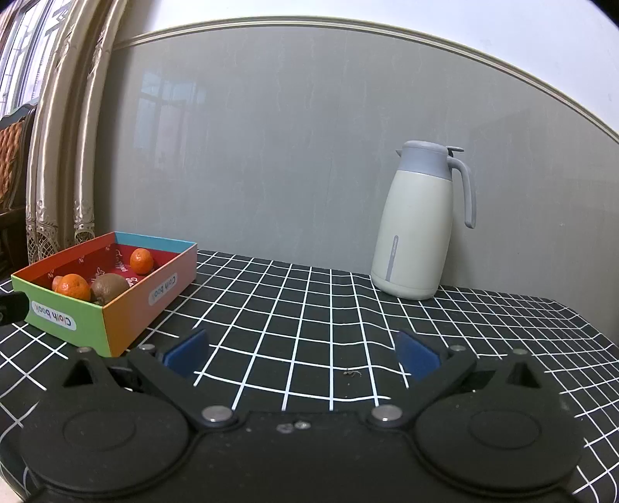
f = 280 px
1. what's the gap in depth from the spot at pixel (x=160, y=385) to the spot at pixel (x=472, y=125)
About 42.8cm.
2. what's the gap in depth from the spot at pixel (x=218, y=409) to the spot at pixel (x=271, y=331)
About 27.3cm.
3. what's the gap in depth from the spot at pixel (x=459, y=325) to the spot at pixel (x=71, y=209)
About 18.6cm.
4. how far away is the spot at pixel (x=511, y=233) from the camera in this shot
About 53.5cm.
